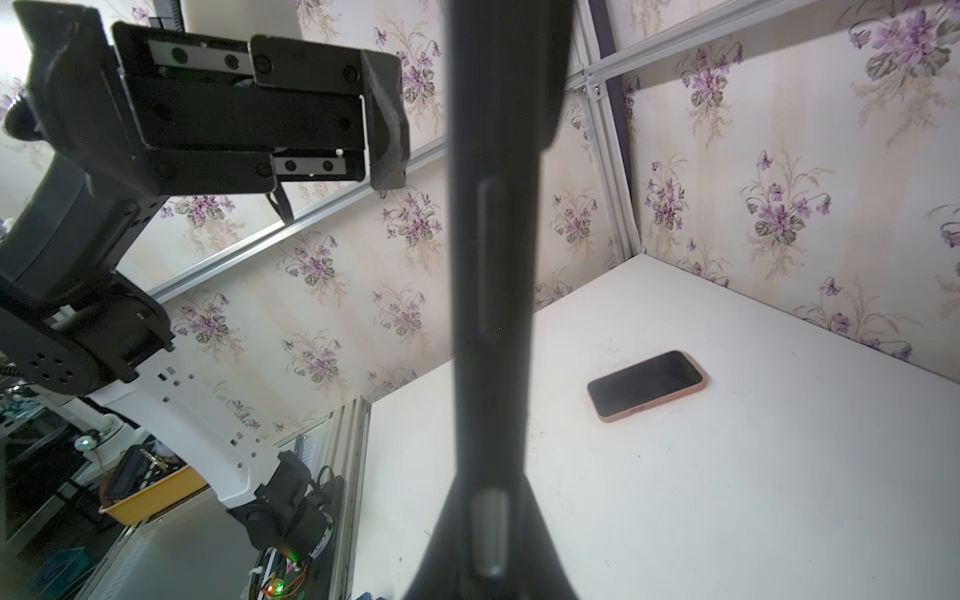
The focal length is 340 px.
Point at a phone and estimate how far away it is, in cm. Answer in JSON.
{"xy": [665, 378], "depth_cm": 48.3}
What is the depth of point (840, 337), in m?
0.436
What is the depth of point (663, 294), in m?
0.648
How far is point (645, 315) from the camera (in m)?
0.619
